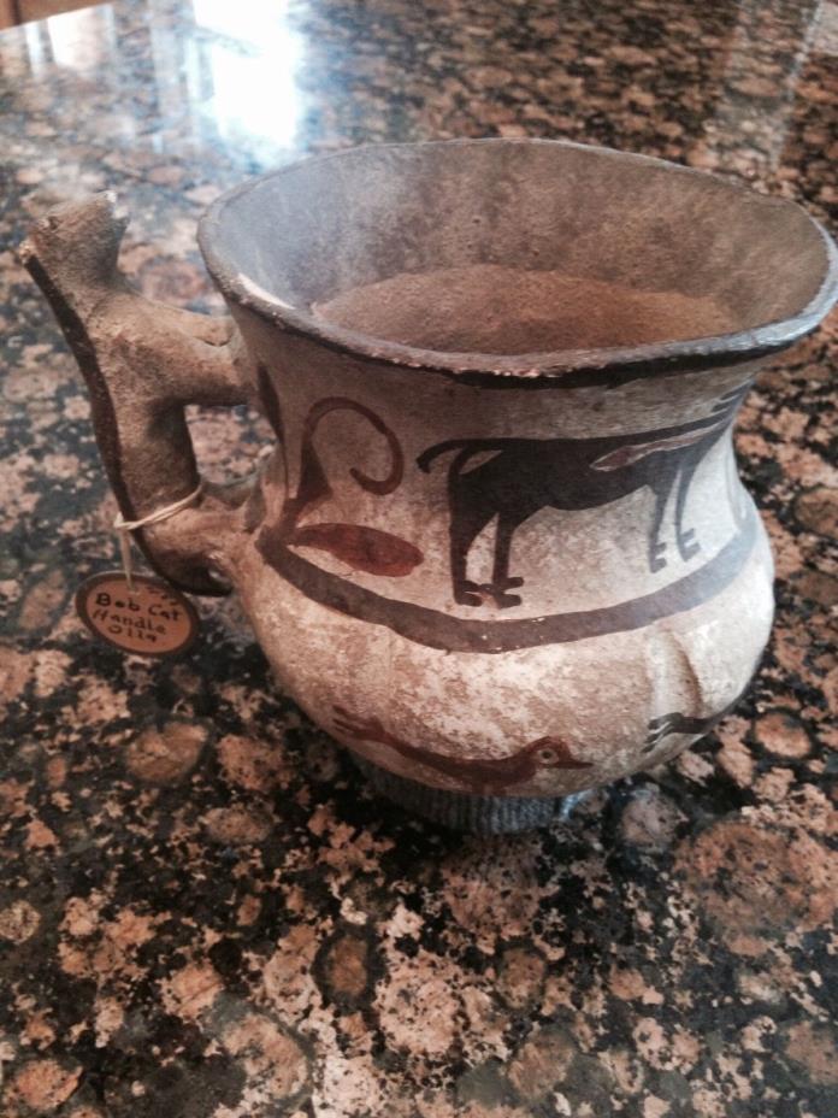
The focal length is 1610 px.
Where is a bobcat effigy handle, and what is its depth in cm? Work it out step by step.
Position in the image: (142, 384)
Endpoints: (74, 204), (218, 590)
Span in pixels = √((218 - 74)² + (590 - 204)²) = 412 px
Real span ≈ 8.6 cm
Distance = focal length × real span / span in pixels = 1610 × 8.6 / 412 = 33.6 cm
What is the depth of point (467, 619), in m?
0.31
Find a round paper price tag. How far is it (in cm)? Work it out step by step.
Position in the image: (137, 613)
Endpoints: (76, 594), (196, 634)
Span in pixels = √((196 - 76)² + (634 - 594)²) = 126 px
Real span ≈ 3.0 cm
Distance = focal length × real span / span in pixels = 1610 × 3.0 / 126 = 38.3 cm
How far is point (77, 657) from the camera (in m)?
0.41
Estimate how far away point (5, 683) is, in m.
0.41
